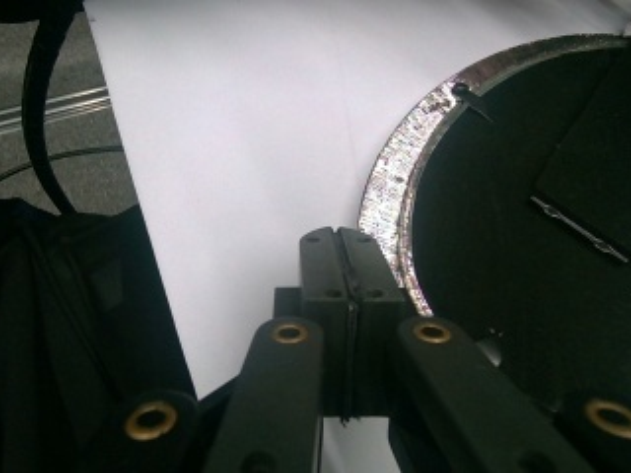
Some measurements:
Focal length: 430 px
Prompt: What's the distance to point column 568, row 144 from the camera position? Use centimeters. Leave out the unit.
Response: 13.7

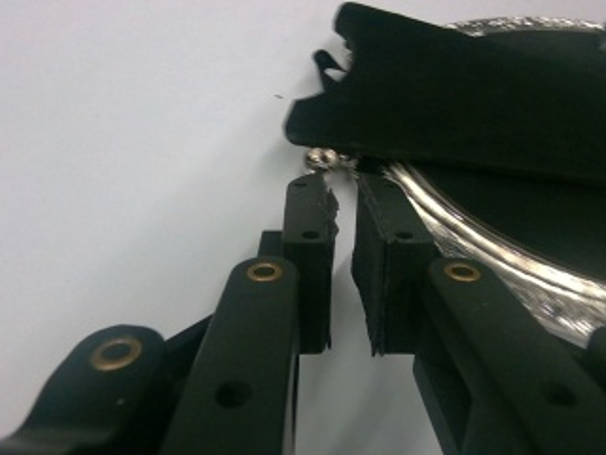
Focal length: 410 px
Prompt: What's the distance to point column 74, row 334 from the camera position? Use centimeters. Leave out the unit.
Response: 11.5

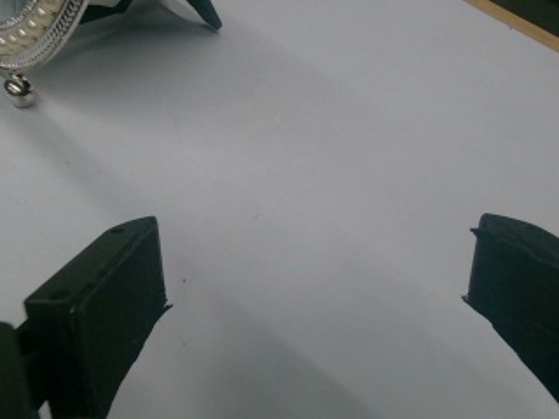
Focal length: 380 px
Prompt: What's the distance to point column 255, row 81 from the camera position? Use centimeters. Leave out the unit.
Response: 21.4

